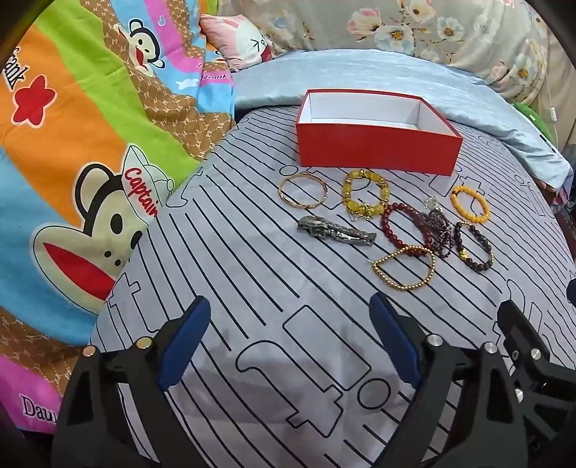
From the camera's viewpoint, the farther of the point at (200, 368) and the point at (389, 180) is the point at (389, 180).
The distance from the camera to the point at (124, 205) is 0.225 m.
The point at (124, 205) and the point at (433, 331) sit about 0.361 m from each other.
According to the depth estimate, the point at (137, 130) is 0.244 m from the camera.
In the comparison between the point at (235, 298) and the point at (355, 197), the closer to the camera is the point at (235, 298).
